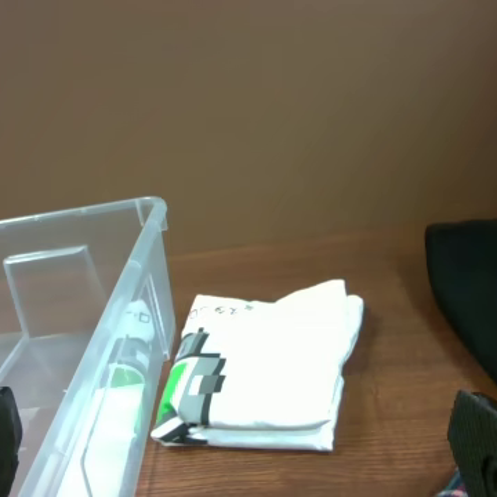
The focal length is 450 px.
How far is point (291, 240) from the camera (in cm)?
61.6
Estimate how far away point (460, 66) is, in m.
0.51
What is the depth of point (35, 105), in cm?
55.2
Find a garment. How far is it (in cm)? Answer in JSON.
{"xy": [251, 398], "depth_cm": 31.8}
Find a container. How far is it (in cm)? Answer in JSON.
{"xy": [21, 303], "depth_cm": 48.2}
